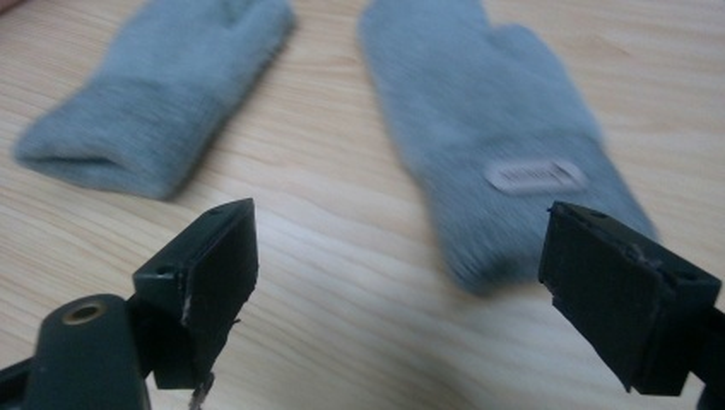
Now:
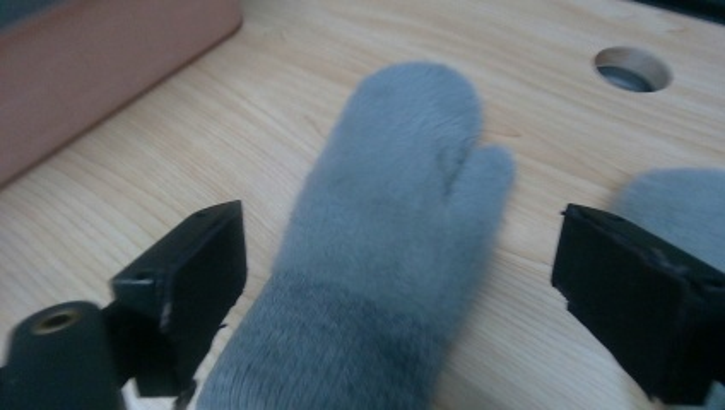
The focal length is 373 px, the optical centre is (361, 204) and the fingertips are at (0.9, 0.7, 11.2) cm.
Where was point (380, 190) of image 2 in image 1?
[171, 18]
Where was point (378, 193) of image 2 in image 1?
[171, 20]
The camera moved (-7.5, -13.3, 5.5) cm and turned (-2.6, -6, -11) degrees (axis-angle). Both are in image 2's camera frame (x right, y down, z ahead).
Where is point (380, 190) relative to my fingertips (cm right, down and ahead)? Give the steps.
Same point in image 1: (171, 18)
Lens distortion: small
With the camera's turn undone = (171, 18) rotated by (2.6, 6, 11) degrees = (253, -24)
Parallax in y = -24 - 190 = -214 px
Pixels from centre = -24 - 204 = -228 px
Depth = (focal length × move down - pixels from centre × move ahead) / parallax = (373 × (-13.3) - (-228) × 5.5) / (-214) = (-4960.9 - (-1254)) / (-214) = -3706.9 / (-214) = 17.3 cm
Right of the camera = (x - centre x) × depth / focal length = (380 - 361) × 17.3 / 373 = 0.9 cm
Down from the camera = (y - centre y) × depth / focal length = (190 - 204) × 17.3 / 373 = -0.6 cm
From the fingertips = (right, down, depth) - fingertips = (0.9, -0.6, 17.3) - (0.9, 0.7, 11.2) = (0.0, -1.3, 6.1) cm
If I closed now, would that point be between the fingertips? no
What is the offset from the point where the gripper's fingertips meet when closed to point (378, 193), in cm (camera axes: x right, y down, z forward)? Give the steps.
Same point in image 1: (171, 20)
Lens distortion: small
With the camera's turn undone = (171, 20) rotated by (2.6, 6, 11) degrees = (252, -22)
Parallax in y = -22 - 193 = -215 px
Pixels from centre = -22 - 204 = -226 px
Depth = (focal length × move down - pixels from centre × move ahead) / parallax = (373 × (-13.3) - (-226) × 5.5) / (-215) = (-4960.9 - (-1243)) / (-215) = -3717.9 / (-215) = 17.3 cm
Right of the camera = (x - centre x) × depth / focal length = (378 - 361) × 17.3 / 373 = 0.8 cm
Down from the camera = (y - centre y) × depth / focal length = (193 - 204) × 17.3 / 373 = -0.5 cm
From the fingertips = (right, down, depth) - fingertips = (0.8, -0.5, 17.3) - (0.9, 0.7, 11.2) = (-0.1, -1.2, 6.1) cm
If I closed now, would that point be between the fingertips? no
